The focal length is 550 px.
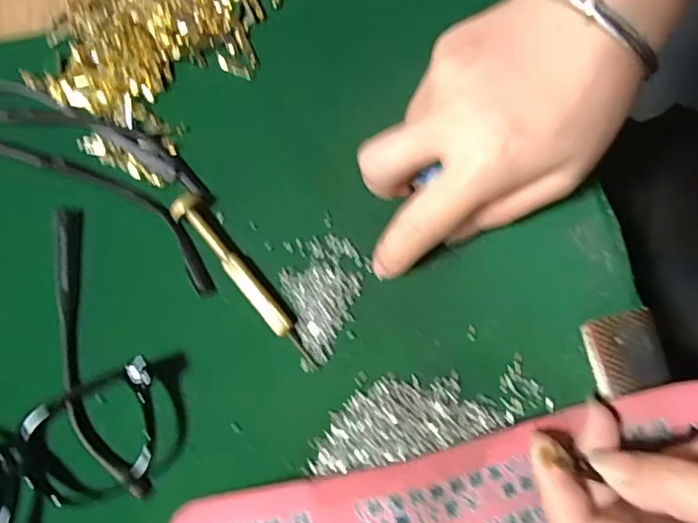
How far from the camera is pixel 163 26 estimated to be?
0.901ft

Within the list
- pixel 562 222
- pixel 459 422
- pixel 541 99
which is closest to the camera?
pixel 541 99

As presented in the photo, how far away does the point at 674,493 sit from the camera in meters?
0.189

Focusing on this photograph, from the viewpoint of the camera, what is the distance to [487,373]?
24.5cm

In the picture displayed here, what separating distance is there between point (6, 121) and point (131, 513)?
0.190m

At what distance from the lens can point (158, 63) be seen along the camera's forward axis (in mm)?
271

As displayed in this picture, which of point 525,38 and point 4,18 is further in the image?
point 4,18

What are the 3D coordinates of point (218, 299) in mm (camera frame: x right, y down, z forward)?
(-60, 17, 252)

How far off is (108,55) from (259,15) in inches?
3.06

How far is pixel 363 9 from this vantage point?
0.290m

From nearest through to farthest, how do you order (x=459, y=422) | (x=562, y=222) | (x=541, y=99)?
(x=541, y=99) → (x=459, y=422) → (x=562, y=222)

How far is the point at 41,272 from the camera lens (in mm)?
255

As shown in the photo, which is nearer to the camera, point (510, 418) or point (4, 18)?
point (510, 418)

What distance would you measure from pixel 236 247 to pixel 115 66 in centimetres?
11.1

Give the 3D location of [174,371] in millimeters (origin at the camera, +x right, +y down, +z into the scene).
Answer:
(-77, 49, 243)

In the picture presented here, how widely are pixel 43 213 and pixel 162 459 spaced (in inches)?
5.02

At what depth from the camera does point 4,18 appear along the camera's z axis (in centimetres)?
28.5

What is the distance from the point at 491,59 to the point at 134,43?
0.174 metres

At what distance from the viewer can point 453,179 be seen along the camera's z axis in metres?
0.208

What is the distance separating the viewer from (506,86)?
0.202m

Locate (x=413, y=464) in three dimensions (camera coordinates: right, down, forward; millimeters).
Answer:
(26, 82, 223)

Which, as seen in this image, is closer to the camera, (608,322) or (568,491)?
(568,491)

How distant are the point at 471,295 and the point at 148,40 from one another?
0.200 m
